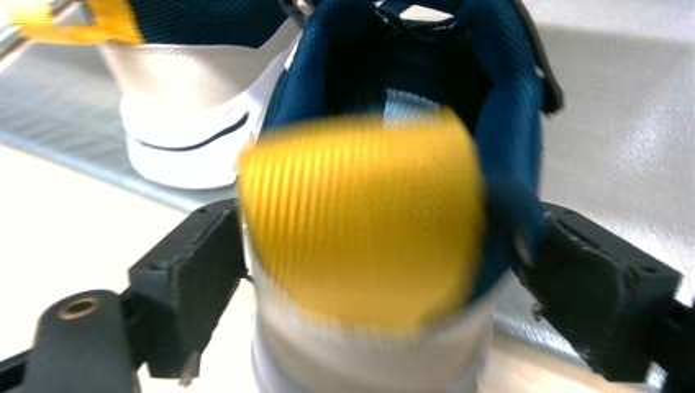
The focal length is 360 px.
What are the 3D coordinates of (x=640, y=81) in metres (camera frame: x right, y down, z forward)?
(0.161, -0.063, 0.195)

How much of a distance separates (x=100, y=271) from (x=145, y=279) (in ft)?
0.459

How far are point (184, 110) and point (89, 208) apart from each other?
0.088 meters

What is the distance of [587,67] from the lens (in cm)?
20.3

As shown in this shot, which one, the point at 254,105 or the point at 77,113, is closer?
the point at 254,105

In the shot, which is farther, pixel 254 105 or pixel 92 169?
pixel 92 169

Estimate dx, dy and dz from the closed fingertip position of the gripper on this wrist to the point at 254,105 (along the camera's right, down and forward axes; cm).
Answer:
(-5.3, -5.0, 5.9)

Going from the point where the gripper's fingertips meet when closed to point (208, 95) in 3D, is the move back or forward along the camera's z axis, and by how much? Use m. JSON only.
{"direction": "forward", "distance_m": 0.043}

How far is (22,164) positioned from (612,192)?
0.321 meters

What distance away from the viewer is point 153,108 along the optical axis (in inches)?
6.15

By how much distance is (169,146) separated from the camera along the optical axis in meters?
0.162

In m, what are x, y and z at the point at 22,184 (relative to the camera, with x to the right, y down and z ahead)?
(-0.188, -0.007, 0.205)

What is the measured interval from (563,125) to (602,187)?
0.039 metres

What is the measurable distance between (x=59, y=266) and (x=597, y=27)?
332 millimetres

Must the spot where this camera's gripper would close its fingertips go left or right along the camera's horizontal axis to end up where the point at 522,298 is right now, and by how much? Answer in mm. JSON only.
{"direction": "right", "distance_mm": 62}

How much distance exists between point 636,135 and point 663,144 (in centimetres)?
1.2

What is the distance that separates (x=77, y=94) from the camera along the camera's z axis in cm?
23.2

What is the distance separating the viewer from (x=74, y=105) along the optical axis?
0.744 ft

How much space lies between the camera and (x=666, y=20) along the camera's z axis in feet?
0.708

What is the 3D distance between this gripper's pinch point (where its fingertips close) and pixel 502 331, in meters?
0.076

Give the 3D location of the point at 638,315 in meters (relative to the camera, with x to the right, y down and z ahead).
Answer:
(0.051, 0.021, 0.062)

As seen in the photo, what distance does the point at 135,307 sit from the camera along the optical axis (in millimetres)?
64

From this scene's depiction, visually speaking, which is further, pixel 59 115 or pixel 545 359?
pixel 59 115

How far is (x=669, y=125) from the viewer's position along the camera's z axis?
0.179 metres

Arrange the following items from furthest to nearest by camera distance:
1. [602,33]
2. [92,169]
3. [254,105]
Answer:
[602,33] > [92,169] > [254,105]

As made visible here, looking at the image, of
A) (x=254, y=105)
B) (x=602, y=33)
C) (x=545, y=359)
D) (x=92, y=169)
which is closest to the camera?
(x=545, y=359)

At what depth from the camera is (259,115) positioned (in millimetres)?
176
